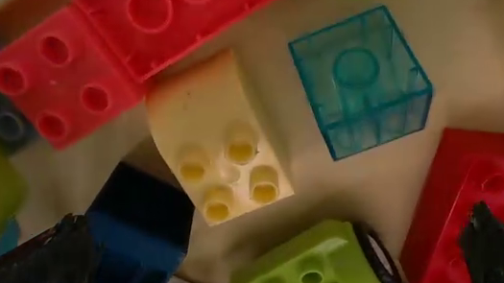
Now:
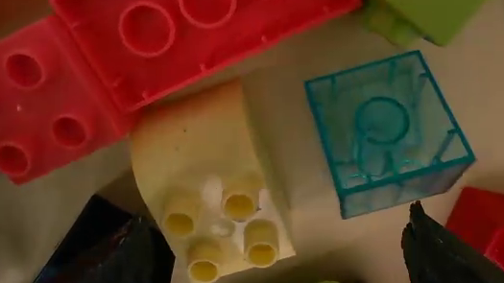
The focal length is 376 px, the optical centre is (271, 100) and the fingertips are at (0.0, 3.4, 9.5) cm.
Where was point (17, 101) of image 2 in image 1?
[52, 76]
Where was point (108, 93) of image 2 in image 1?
[124, 66]
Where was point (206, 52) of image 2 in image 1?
[200, 23]
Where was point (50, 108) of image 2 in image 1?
[78, 81]
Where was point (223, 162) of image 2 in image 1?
[224, 117]
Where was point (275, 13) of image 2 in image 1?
out of view
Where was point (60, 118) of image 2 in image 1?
[87, 89]
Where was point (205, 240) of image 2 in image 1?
[216, 185]
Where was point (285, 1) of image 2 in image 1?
out of view
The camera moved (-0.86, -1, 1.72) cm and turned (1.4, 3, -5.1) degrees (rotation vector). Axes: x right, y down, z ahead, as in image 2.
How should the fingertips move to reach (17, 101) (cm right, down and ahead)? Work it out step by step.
Same point in image 1: (52, 76)
Lens distortion: small
Without the rotation = (52, 76) rotated by (-1.4, -3, 5.1) degrees = (28, 64)
Shift in y = 64 - 101 = -37 px
Pixels from centre = 64 - 100 = -36 px
Depth = (focal length · move down - pixels from centre · move ahead) / shift = (376 · (-1) - (-36) · 1.72) / (-37) = (-376 - (-61.92)) / (-37) = -314.08 / (-37) = 8.5 cm
Right of the camera = (x - centre x) · depth / focal length = (17 - 271) · 8.5 / 376 = -5.7 cm
Down from the camera = (y - centre y) · depth / focal length = (101 - 100) · 8.5 / 376 = 0.0 cm
From the fingertips = (right, down, depth) - fingertips = (-5.7, 0.0, 8.5) - (0.0, 3.4, 9.5) = (-5.7, -3.4, -1.0) cm
Would closing now pinch that exact spot? no
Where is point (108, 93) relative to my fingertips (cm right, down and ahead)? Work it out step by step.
Same point in image 1: (124, 66)
Lens distortion: small
Without the rotation = (124, 66) rotated by (-1.4, -3, 5.1) degrees = (105, 61)
Shift in y = 61 - 93 = -32 px
Pixels from centre = 61 - 100 = -39 px
Depth = (focal length · move down - pixels from centre · move ahead) / shift = (376 · (-1) - (-39) · 1.72) / (-32) = (-376 - (-67.08)) / (-32) = -308.92 / (-32) = 9.7 cm
Right of the camera = (x - centre x) · depth / focal length = (108 - 271) · 9.7 / 376 = -4.2 cm
Down from the camera = (y - centre y) · depth / focal length = (93 - 100) · 9.7 / 376 = -0.2 cm
From the fingertips = (right, down, depth) - fingertips = (-4.2, -0.2, 9.7) - (0.0, 3.4, 9.5) = (-4.2, -3.6, 0.2) cm
Would closing now pinch that exact spot? no
